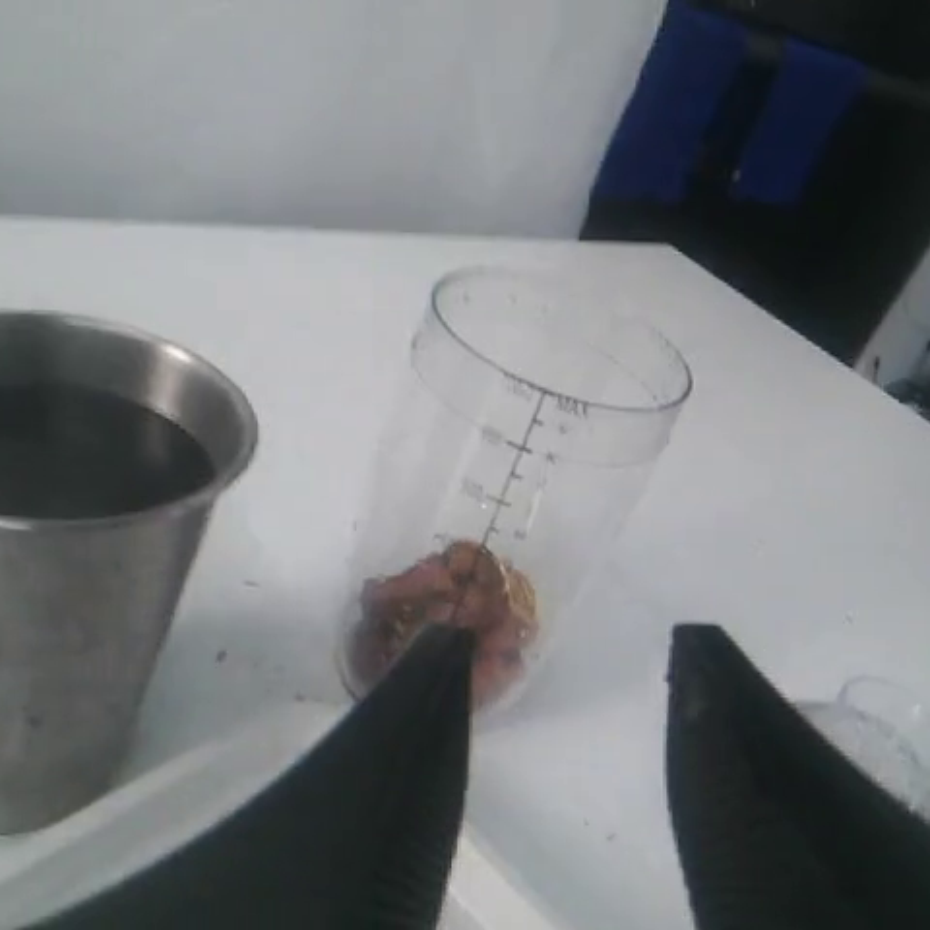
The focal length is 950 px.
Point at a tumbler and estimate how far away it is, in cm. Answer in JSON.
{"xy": [64, 553], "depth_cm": 20.3}
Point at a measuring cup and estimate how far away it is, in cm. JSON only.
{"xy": [529, 467], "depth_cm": 27.8}
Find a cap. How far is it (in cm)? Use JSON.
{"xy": [872, 727], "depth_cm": 32.1}
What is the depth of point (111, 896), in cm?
6.3
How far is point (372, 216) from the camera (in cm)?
77.3
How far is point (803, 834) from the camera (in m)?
0.072
